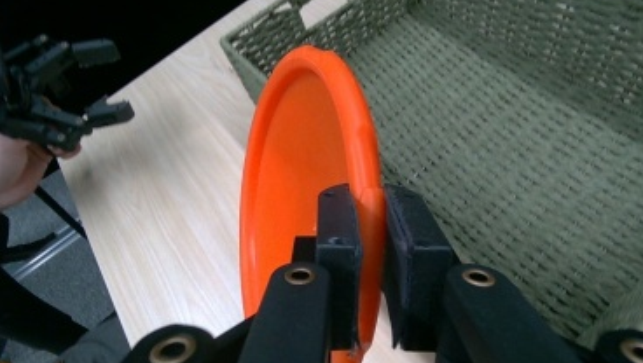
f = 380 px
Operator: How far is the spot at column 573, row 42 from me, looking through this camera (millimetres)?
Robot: About 351 millimetres.
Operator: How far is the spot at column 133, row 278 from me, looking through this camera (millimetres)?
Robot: About 405 millimetres.
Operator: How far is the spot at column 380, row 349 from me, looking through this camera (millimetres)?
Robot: About 306 millimetres.
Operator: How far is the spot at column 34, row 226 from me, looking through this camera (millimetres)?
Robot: About 1483 millimetres.
